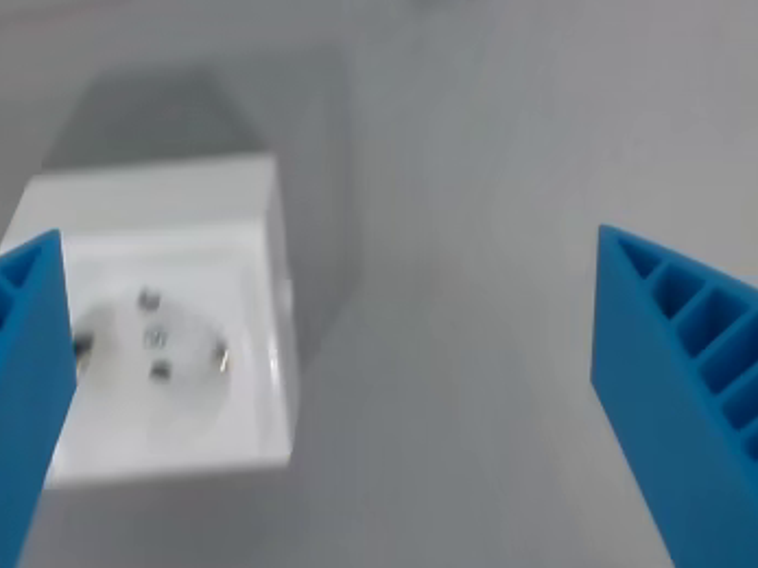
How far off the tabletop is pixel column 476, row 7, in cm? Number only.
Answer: 0.0
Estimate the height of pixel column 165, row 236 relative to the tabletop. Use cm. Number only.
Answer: 4.6
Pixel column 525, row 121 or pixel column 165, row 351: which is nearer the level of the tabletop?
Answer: pixel column 525, row 121
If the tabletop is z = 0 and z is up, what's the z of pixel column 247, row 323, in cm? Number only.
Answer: 5.0
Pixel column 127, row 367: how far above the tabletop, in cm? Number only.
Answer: 3.4
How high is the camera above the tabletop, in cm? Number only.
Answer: 32.1
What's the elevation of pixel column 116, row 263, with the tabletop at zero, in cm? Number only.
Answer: 4.9
